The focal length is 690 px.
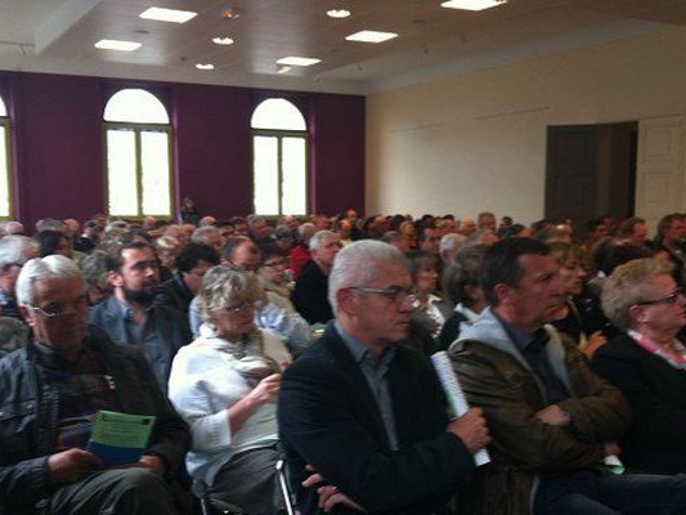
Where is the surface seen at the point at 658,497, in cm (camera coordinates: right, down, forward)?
(107, 81, 231)

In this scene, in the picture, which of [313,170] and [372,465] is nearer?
[372,465]

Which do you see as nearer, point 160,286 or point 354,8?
point 160,286

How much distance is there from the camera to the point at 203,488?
9.32 feet

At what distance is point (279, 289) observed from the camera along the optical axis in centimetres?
478

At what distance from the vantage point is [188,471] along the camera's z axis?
2.88m

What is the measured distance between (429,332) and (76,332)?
5.86ft

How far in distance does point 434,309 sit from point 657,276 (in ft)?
6.19

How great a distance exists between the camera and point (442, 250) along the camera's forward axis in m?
5.94

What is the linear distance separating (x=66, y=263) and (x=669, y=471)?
2362 millimetres

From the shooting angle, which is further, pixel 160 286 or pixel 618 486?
pixel 160 286

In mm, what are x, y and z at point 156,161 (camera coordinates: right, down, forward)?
(-4223, -2172, 15634)

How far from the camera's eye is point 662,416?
251 centimetres

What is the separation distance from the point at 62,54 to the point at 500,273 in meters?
12.2

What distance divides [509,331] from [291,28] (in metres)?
8.77

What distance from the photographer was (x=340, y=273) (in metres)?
2.04

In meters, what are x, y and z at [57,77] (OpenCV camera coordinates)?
(-5.91, -3.71, 14.33)

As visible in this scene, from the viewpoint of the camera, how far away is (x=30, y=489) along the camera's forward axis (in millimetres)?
2093

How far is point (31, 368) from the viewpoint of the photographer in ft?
7.40

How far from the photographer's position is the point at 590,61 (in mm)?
11816

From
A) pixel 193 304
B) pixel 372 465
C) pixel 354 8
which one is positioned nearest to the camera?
pixel 372 465

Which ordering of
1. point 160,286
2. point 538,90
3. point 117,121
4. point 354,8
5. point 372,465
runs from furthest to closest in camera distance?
1. point 117,121
2. point 538,90
3. point 354,8
4. point 160,286
5. point 372,465

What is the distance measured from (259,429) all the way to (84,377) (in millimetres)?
790
